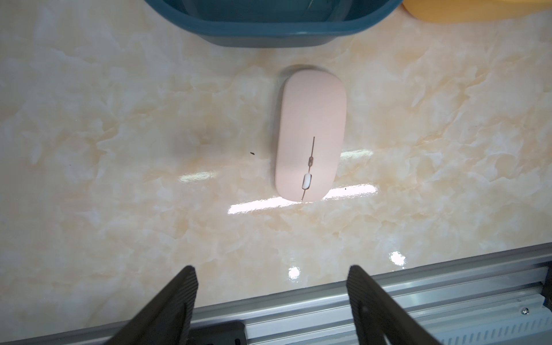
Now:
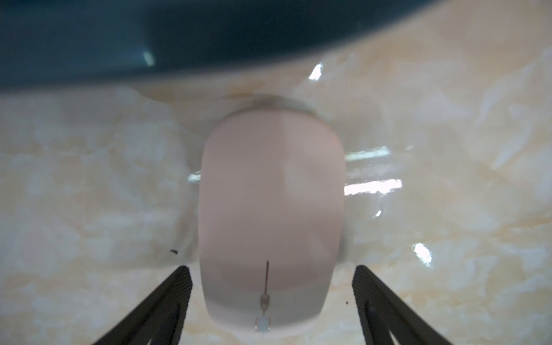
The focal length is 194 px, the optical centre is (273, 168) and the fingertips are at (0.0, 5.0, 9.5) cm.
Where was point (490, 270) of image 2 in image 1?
[417, 166]
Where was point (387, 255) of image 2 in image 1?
[365, 156]
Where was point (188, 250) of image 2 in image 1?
[260, 152]
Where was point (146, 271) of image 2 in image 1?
[234, 166]
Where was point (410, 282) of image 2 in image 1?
[378, 174]
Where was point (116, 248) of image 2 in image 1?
[219, 151]
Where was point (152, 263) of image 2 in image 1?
[239, 161]
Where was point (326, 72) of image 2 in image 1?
[335, 56]
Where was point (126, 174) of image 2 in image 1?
[234, 105]
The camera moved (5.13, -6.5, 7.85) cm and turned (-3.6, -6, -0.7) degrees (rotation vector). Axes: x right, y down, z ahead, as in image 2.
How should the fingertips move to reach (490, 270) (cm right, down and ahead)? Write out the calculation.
In image 1: (417, 166)
Lens distortion: small
Corrected for the turn = (417, 166) rotated by (3.6, 6, 0.7) degrees = (452, 155)
Parallax in y = 155 - 270 = -115 px
Pixels from centre = 155 - 168 = -13 px
Depth = (focal length * move down - pixels from centre * move ahead) / parallax = (194 * (-6.5) - (-13) * 7.85) / (-115) = (-1261 - (-102.05)) / (-115) = -1158.95 / (-115) = 10.1 cm
Right of the camera ~ 11.3 cm
Down from the camera ~ 5.0 cm
Offset = (right, down, depth) - fingertips = (11.3, 5.0, 10.1) - (0.0, 5.0, 9.5) = (11.3, 0.0, 0.6) cm
If I closed now, would that point be between the fingertips? no
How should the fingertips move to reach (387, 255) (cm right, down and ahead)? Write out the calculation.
In image 1: (365, 156)
Lens distortion: small
Corrected for the turn = (365, 156) rotated by (3.6, 6, 0.7) degrees = (392, 144)
Parallax in y = 144 - 255 = -111 px
Pixels from centre = 144 - 168 = -24 px
Depth = (focal length * move down - pixels from centre * move ahead) / parallax = (194 * (-6.5) - (-24) * 7.85) / (-111) = (-1261 - (-188.4)) / (-111) = -1072.6 / (-111) = 9.7 cm
Right of the camera ~ 5.7 cm
Down from the camera ~ 4.1 cm
Offset = (right, down, depth) - fingertips = (5.7, 4.1, 9.7) - (0.0, 5.0, 9.5) = (5.7, -0.9, 0.2) cm
If I closed now, would that point be between the fingertips? no
